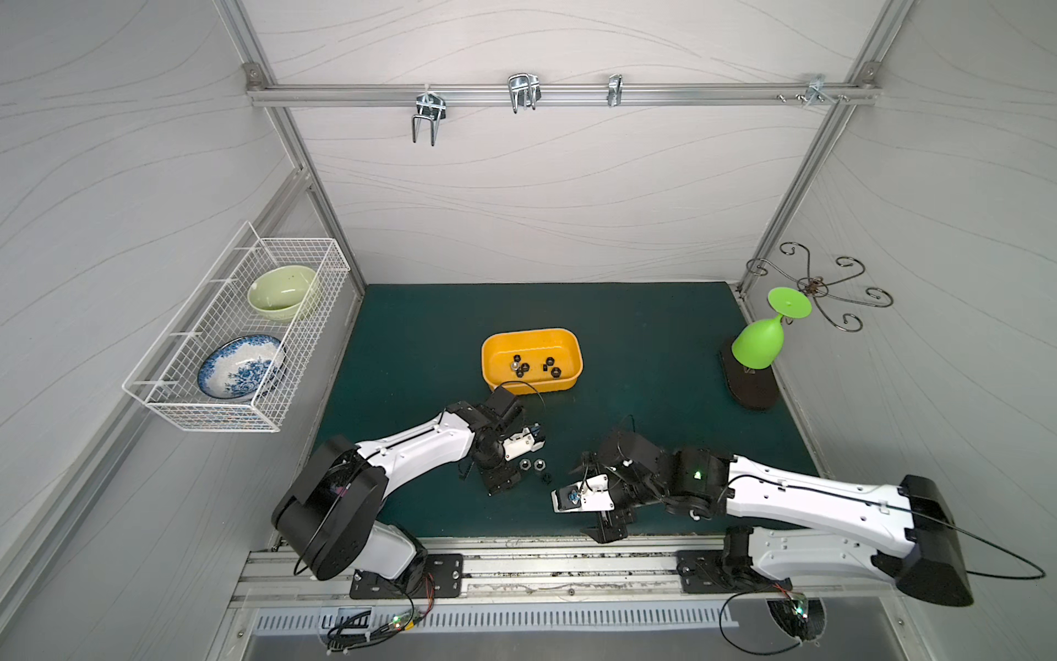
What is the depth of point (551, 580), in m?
0.753
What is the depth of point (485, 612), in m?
0.716
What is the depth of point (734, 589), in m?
0.671
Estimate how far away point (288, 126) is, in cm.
86.3
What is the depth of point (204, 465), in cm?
67.1
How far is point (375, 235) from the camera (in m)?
1.113
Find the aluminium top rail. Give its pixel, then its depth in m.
(255, 93), 0.778 m
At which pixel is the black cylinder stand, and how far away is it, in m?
(757, 388), 1.001 m
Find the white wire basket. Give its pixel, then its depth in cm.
(234, 355), 64.8 cm
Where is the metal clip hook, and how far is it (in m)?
(526, 95), 0.773 m
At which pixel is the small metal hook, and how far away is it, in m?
(615, 89), 0.802 m
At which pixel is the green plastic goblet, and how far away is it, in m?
(758, 345), 0.801 m
